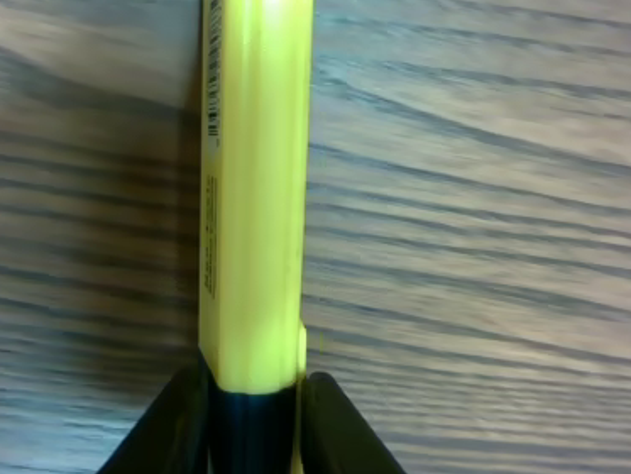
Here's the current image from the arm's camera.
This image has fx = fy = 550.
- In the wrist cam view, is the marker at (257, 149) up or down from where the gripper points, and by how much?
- 4.5 cm up relative to the gripper axis.
